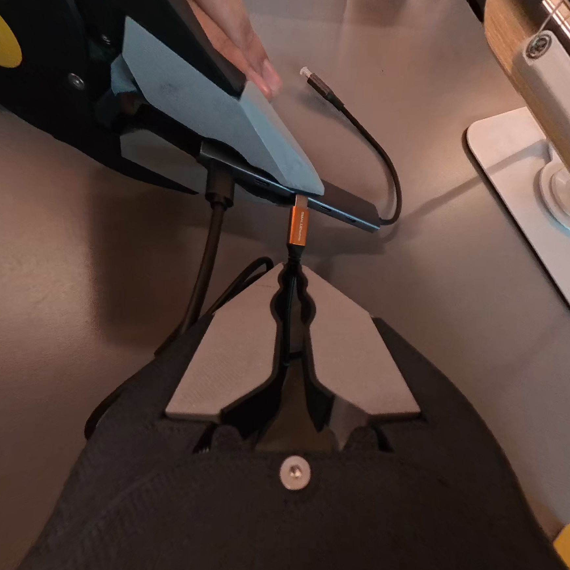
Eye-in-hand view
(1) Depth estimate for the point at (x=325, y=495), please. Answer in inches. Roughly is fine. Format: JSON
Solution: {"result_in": 2}
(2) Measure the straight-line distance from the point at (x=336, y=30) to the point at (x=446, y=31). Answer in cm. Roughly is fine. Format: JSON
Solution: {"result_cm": 15}
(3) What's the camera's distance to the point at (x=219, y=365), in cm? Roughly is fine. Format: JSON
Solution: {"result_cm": 8}
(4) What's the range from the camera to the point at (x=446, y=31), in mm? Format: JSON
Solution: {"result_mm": 306}
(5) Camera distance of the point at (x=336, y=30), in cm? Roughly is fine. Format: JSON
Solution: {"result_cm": 27}
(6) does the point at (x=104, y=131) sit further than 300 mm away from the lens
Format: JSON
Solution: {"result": false}
